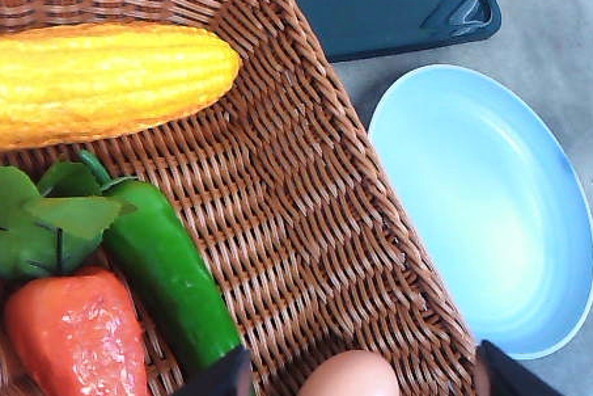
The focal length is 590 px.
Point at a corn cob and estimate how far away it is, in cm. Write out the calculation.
Pixel: (80, 84)
Edge pixels: (81, 24), (93, 140)
Size in the image = √((93 − 81)² + (140 − 24)²) = 117 px
Physical size ≈ 4.6 cm
Distance = focal length × physical size / size in the image = 590 × 4.6 / 117 = 23.2 cm
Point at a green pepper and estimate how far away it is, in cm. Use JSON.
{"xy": [173, 274], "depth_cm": 24.0}
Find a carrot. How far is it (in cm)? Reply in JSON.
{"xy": [80, 353], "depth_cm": 20.5}
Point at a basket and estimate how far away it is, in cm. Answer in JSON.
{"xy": [330, 125], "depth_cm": 29.5}
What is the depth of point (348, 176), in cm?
29.6
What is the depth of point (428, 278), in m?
0.288
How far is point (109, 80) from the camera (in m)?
0.237
